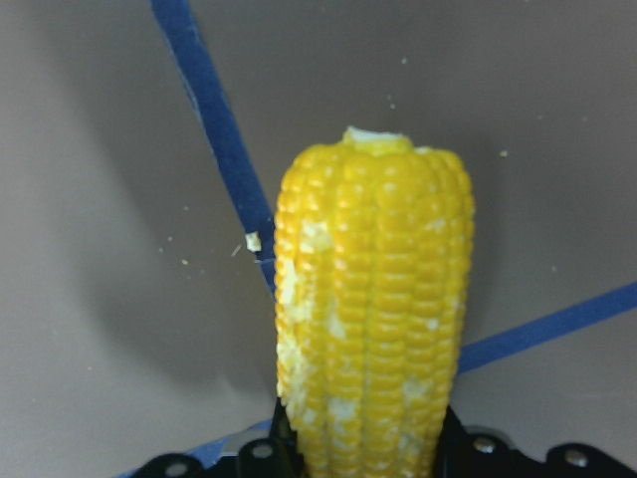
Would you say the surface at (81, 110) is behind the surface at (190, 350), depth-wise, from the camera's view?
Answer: No.
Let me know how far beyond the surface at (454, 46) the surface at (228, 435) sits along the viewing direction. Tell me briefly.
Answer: About 25 millimetres.
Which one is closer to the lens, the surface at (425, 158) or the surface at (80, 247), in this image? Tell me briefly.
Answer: The nearer one is the surface at (425, 158).
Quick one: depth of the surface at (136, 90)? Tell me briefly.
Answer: Around 134 millimetres.
